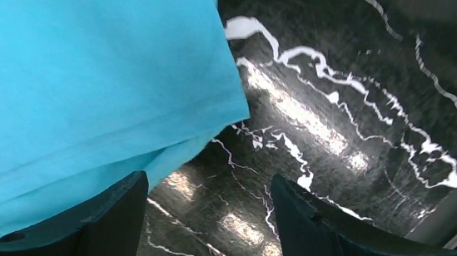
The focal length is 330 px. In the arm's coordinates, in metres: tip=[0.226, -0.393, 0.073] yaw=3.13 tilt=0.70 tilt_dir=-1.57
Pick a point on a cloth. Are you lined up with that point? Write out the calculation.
Cloth: pixel (92, 74)
Going straight down, the gripper lands at: (211, 156)
Error right in the image ≈ -0.072 m
Error up in the image ≈ 0.051 m
Image right, in the arm's axes = (cos(yaw), sin(yaw)) = (cos(3.13), sin(3.13)) = (-1.000, 0.012)
Image up, in the arm's axes = (-sin(yaw), cos(yaw)) = (-0.012, -1.000)
Move = error right × image right + error up × image up = -0.072 × (-1.000, 0.012) + 0.051 × (-0.012, -1.000) = (0.071, -0.052) m
New position = tip + move = (0.226, -0.393) + (0.071, -0.052) = (0.297, -0.445) m
Length of the move = √(0.071² + (-0.052)²) = 0.088 m
Lined up (within 0.02 m)? 0.088 ≥ 0.02, so no
